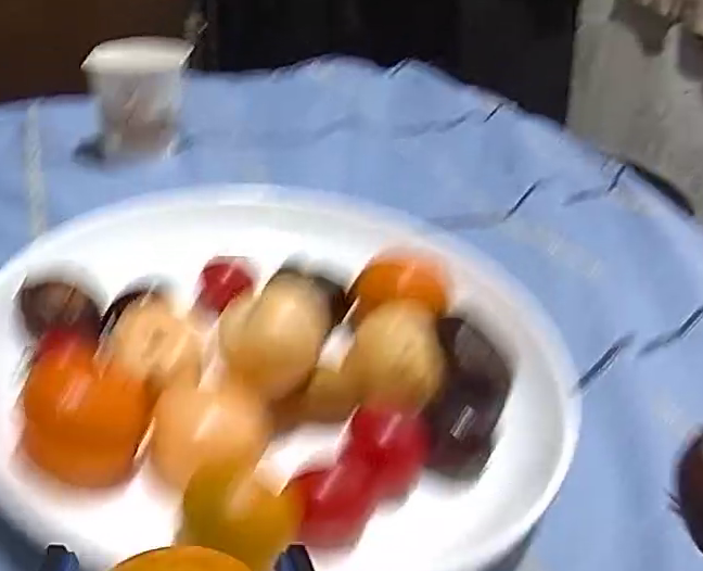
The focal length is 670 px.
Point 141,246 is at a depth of 335 millimeters.
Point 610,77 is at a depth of 1681 millimeters.
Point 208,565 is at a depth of 92 millimeters.
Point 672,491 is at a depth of 280 millimeters.
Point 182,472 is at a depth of 215 millimeters.
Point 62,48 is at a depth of 1150 millimeters.
